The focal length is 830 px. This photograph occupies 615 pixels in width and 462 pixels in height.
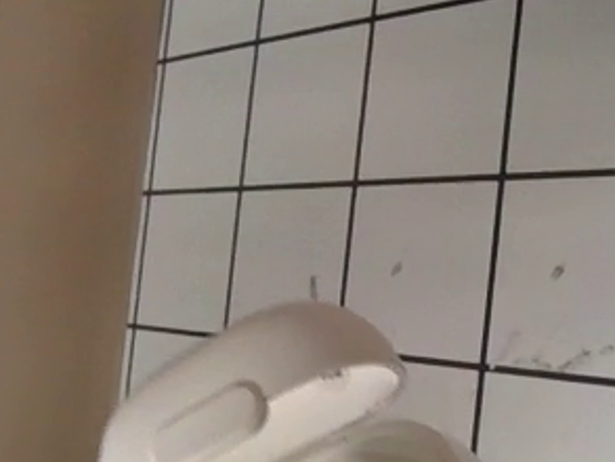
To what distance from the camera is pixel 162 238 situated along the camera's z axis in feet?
2.032

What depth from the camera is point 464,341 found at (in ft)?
1.419

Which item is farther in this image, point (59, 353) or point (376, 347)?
point (59, 353)

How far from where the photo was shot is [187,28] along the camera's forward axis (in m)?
0.638

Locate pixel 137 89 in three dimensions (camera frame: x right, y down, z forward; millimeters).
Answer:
(-133, -110, 685)

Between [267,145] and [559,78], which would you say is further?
[267,145]

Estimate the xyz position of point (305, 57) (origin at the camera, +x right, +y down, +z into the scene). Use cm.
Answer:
(0.0, -10.9, 54.9)

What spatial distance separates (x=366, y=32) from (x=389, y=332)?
18.4 cm

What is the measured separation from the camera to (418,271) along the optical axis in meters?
0.461

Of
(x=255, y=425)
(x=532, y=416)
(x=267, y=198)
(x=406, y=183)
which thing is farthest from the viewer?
(x=267, y=198)

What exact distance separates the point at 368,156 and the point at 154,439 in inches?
15.96

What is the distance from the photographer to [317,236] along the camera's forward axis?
1.693ft

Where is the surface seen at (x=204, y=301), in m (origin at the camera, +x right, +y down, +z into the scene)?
(-0.070, 0.049, 0.578)

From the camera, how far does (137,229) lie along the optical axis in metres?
0.645

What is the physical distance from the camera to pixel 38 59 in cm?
67.2

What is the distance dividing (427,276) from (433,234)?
2.3cm

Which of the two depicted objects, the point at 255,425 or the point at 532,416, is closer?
the point at 255,425

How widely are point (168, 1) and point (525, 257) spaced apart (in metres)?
0.374

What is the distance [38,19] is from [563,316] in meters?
0.475

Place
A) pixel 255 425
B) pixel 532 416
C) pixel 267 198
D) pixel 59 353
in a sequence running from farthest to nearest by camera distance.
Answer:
1. pixel 59 353
2. pixel 267 198
3. pixel 532 416
4. pixel 255 425

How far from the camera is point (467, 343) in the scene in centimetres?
43.1

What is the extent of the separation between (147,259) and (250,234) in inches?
4.27

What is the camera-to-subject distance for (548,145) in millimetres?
420
